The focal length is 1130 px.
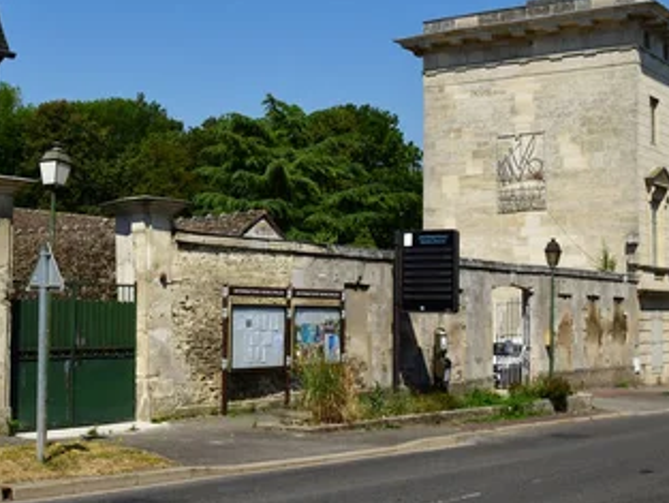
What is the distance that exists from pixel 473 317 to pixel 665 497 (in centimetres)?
1590

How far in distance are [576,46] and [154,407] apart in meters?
26.6

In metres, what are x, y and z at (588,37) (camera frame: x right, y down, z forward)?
(9.07, -7.67, 41.33)

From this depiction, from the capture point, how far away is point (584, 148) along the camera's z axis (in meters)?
41.3

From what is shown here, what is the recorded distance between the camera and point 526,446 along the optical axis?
19479mm

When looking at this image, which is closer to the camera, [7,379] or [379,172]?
[7,379]

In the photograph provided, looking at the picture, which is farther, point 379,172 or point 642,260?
point 379,172

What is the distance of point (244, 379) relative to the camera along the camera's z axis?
872 inches

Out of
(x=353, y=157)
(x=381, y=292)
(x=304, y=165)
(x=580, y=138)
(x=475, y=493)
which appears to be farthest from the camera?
(x=353, y=157)

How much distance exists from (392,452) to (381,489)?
485 cm

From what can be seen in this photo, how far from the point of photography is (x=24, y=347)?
18672 millimetres

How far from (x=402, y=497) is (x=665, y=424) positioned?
12.9 m

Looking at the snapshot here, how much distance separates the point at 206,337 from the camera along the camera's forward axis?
2125 centimetres

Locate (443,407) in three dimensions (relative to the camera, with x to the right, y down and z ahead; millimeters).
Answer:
(2244, 3239, 23763)

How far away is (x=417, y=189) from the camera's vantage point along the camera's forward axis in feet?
200

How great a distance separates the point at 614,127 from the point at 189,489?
3034 cm

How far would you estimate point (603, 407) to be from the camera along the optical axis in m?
29.2

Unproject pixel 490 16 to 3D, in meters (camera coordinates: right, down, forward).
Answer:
(5.91, -8.97, 43.55)

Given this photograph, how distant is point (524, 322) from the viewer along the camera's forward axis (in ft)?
106

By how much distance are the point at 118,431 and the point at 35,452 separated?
415cm

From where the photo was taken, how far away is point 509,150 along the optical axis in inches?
1691

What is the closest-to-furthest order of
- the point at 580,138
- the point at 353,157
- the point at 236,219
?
the point at 236,219, the point at 580,138, the point at 353,157

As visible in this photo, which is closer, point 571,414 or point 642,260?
point 571,414
